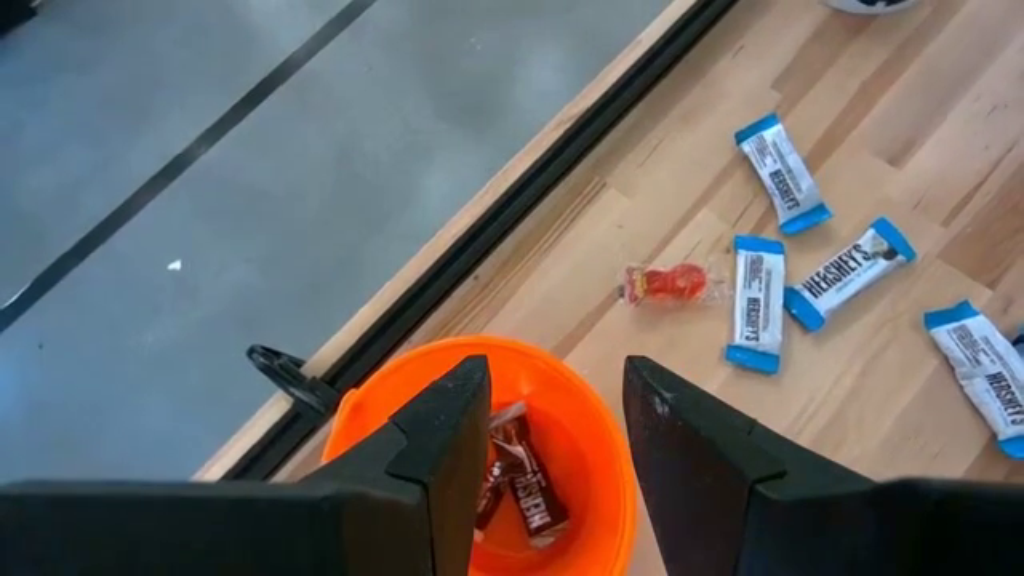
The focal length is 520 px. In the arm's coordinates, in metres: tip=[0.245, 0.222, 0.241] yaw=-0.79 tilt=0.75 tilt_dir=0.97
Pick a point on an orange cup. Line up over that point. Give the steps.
Orange cup: pixel (573, 426)
Going straight down, the gripper lands at: (590, 448)
Offset right in the picture ≈ -0.008 m
Offset up in the picture ≈ 0.011 m
Picture right, in the arm's axes = (cos(yaw), sin(yaw)) = (cos(-0.79), sin(-0.79)) = (0.704, -0.710)
Picture up, in the arm's axes = (-sin(yaw), cos(yaw)) = (0.710, 0.704)
Move = offset right * picture right + offset up * picture up = -0.008 * (0.704, -0.710) + 0.011 * (0.710, 0.704) = (0.002, 0.013) m
Goal = tip + move = (0.245, 0.222) + (0.002, 0.013) = (0.247, 0.235) m
Length of the move = sqrt(0.002^2 + 0.013^2) = 0.013 m
Lined up before the move (within 0.02 m)? 0.013 < 0.02, so yes
